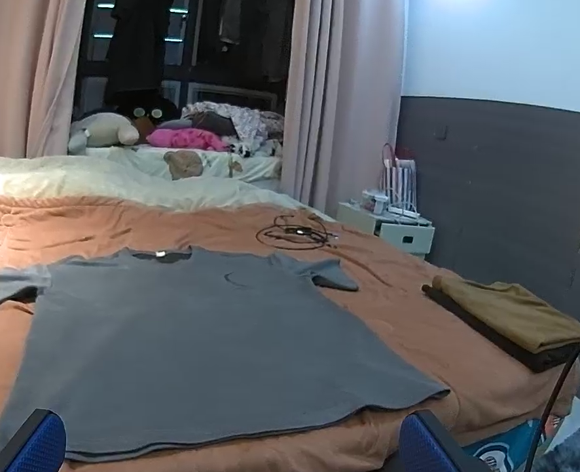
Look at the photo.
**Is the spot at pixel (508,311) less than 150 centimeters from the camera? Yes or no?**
yes

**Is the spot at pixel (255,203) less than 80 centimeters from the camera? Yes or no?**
no

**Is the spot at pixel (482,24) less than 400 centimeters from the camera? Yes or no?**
yes

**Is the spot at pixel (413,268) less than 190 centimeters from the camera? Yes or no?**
yes

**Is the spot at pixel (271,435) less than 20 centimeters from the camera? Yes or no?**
no

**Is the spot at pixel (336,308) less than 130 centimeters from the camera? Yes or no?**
yes

